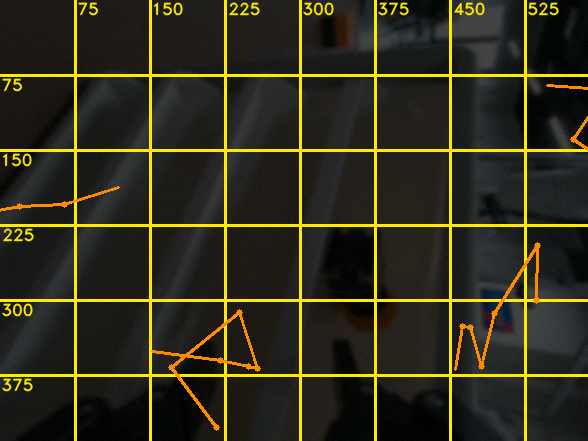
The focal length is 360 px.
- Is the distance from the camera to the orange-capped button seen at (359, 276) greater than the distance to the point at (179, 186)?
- No
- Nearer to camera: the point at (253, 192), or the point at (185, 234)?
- The point at (185, 234)
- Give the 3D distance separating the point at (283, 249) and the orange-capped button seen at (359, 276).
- 0.078 meters
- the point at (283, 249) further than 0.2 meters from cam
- Yes
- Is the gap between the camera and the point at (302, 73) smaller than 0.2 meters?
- No
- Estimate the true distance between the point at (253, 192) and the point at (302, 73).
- 0.089 meters
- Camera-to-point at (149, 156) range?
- 0.244 meters
